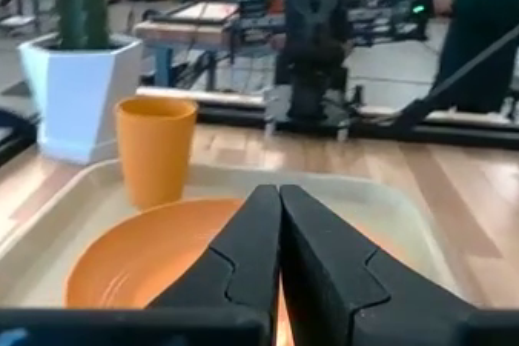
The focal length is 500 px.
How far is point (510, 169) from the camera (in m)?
0.66
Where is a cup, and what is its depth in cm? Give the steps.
Location: (149, 134)
Opposite edges: (119, 153), (189, 153)
Size in pixels = 189 - 119 = 70 px
Physical size ~ 6.9 cm
Distance = focal length * physical size / size in pixels = 500 * 6.9 / 70 = 49.3 cm
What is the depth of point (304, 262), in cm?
7.9
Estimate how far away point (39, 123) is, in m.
0.66
